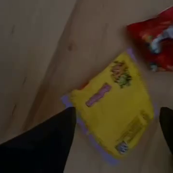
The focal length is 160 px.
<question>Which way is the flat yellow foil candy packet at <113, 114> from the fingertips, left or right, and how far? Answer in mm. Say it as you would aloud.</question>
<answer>left four millimetres</answer>
